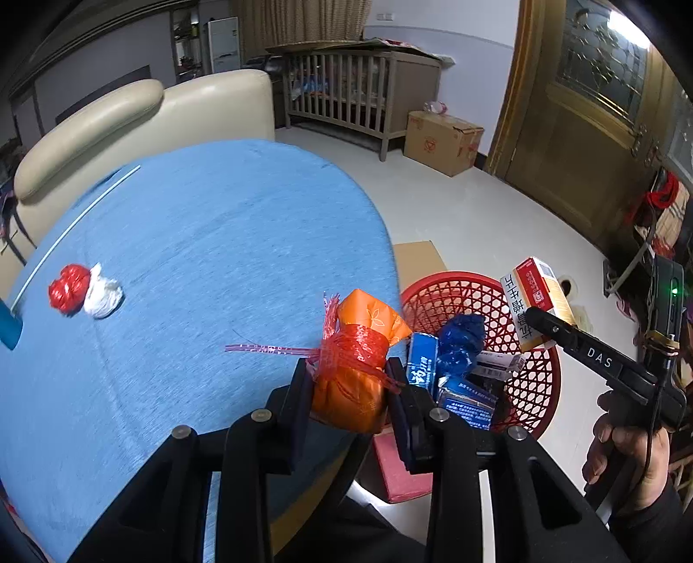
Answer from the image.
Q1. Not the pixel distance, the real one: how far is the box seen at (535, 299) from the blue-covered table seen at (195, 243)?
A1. 378 millimetres

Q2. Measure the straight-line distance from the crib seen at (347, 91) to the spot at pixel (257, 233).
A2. 1914 millimetres

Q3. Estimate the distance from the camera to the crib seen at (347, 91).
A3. 1545 millimetres

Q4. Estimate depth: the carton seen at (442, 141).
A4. 1529 millimetres

